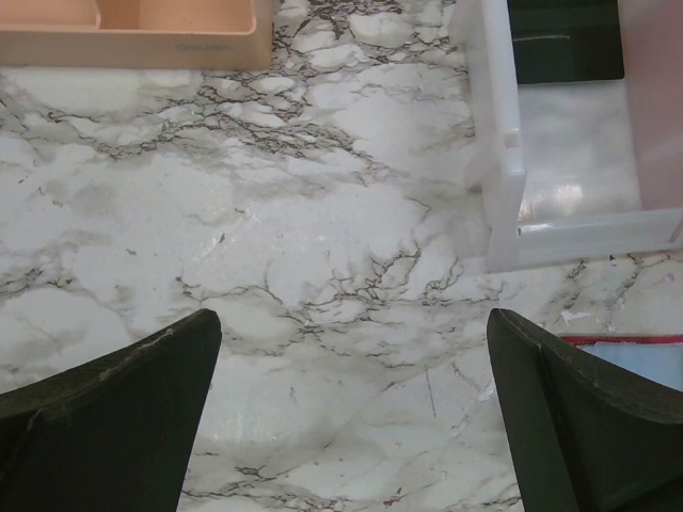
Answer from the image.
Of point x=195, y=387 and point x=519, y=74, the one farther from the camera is point x=519, y=74.
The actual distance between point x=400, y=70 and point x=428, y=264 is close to 0.122 meters.
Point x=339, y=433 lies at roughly 0.277 meters from the camera.
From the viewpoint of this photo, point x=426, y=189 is 0.282 meters away.
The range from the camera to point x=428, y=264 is 0.280 meters.
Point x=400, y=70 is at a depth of 0.287 meters.
